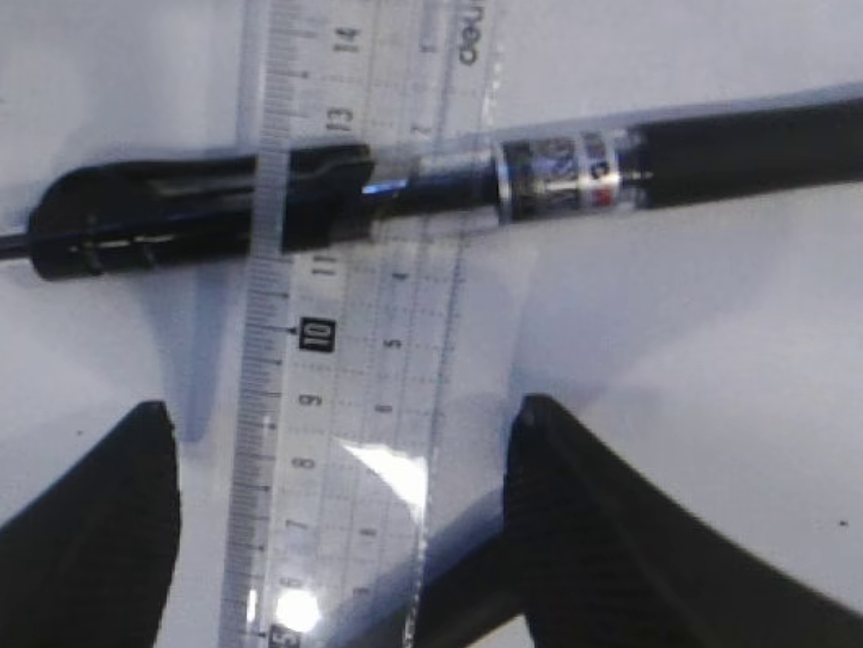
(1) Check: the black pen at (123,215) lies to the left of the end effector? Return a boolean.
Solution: True
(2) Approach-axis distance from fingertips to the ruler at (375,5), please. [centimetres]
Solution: 1.0 cm.
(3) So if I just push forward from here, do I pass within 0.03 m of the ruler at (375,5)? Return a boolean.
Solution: False
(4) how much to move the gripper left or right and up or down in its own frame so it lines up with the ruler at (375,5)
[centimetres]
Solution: 0.6 cm to the right, 5.9 cm up.
